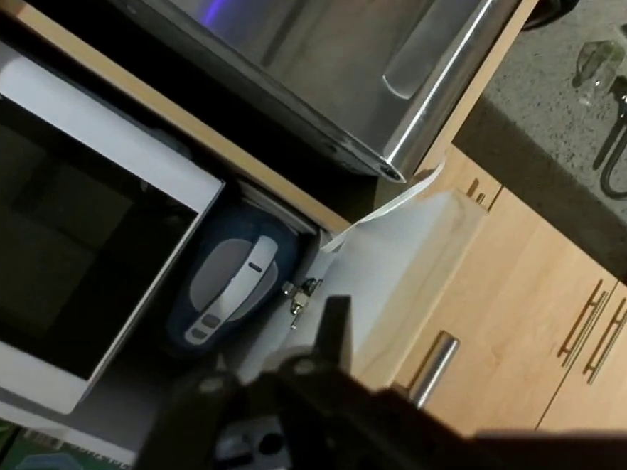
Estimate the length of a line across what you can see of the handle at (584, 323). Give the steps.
Physical size ≈ 20.9 cm
Edge pixels: (562, 362), (603, 291)
Apparent size = √((603 - 562)² + (362 - 291)²) = 82 px
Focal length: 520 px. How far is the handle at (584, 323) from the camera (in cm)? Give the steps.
Distance from the camera = focal length · physical size / apparent size = 520 · 20.9 / 82 = 132.5 cm
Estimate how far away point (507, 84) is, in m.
1.666
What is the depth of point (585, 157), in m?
1.810
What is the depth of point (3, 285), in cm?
49.3
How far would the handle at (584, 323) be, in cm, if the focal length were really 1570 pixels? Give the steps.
Distance from the camera = focal length · physical size / apparent size = 1570 · 20.9 / 82 = 400.2 cm
